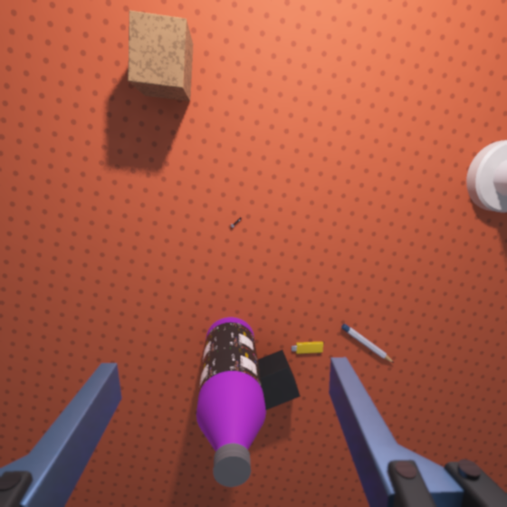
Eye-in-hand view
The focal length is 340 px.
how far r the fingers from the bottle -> 20.1 centimeters
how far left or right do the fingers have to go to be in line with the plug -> 9.5 centimeters right
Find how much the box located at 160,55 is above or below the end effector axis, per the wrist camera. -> 17.9 centimeters up
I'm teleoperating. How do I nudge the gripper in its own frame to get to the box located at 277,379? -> 4.8 centimeters right, 19.4 centimeters down and 27.3 centimeters forward
